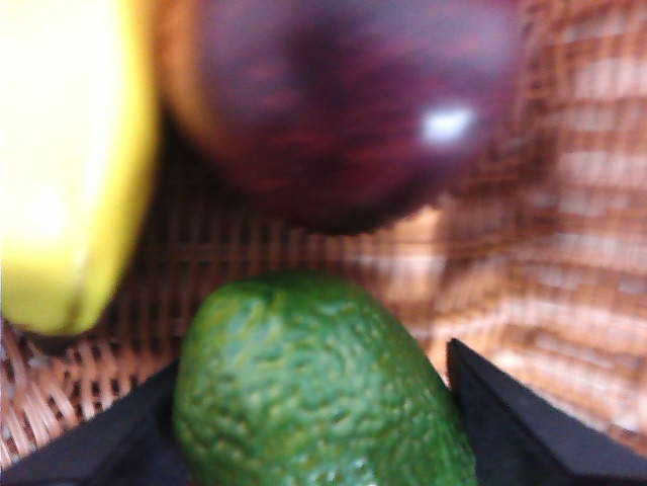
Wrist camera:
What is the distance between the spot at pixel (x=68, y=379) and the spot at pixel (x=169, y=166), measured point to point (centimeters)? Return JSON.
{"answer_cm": 6.7}

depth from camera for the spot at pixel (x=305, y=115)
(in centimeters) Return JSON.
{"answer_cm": 7.1}

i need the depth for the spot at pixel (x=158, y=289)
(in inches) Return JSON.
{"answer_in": 5.2}

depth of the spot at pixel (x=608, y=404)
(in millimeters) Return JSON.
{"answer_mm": 121}

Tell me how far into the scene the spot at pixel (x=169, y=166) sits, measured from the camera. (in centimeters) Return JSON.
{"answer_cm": 12.2}

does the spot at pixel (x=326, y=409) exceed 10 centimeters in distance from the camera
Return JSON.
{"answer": false}

